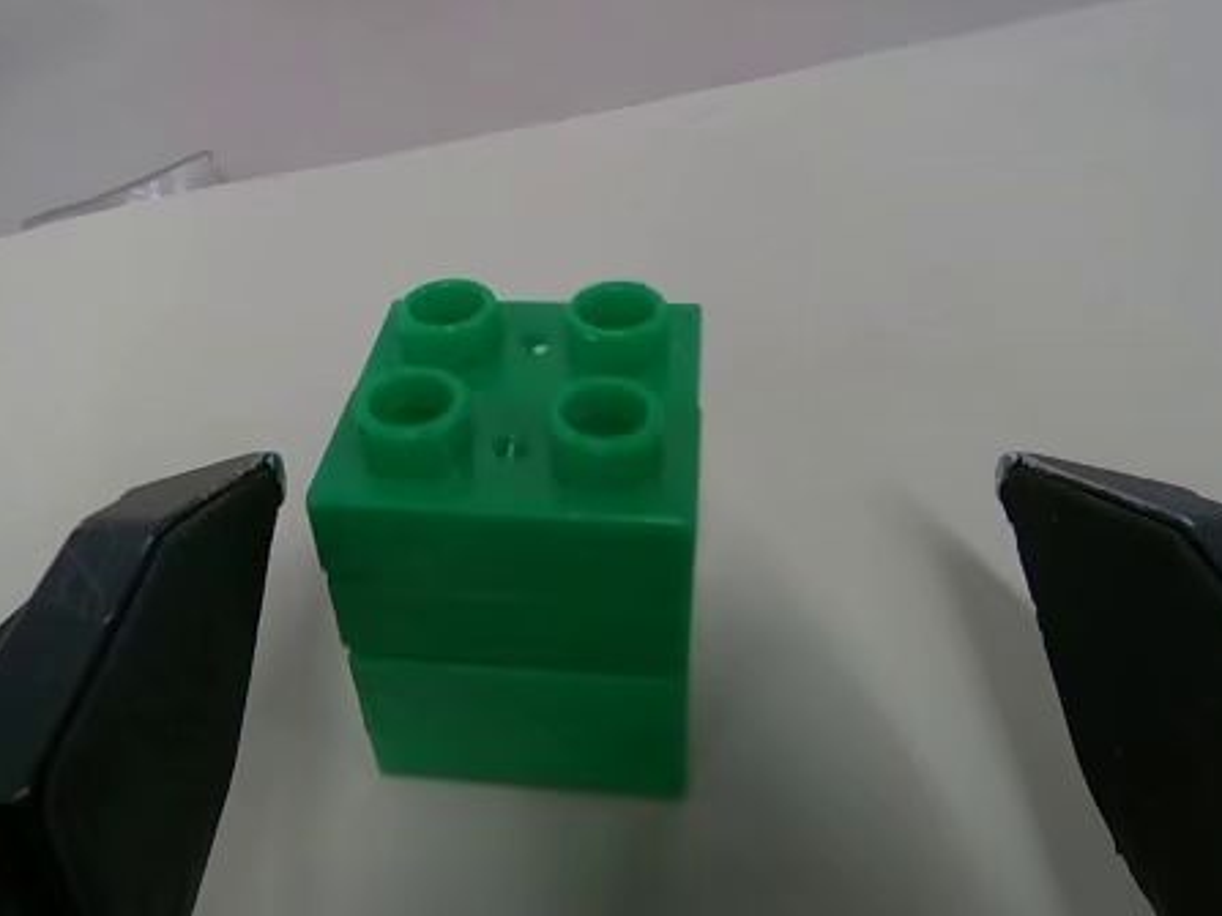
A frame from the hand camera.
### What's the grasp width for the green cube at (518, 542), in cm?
My estimate is 3.0 centimetres.

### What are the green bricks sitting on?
a white table

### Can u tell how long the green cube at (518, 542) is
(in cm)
around 4.6 centimetres

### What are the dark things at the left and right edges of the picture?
They are the two fingers of a gripper.

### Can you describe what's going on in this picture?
A stack of green toy building bricks stands on a plain white tabletop. Two dark gripper fingers are open on either side of it. A pale wall and a bit of clear material show in the background.

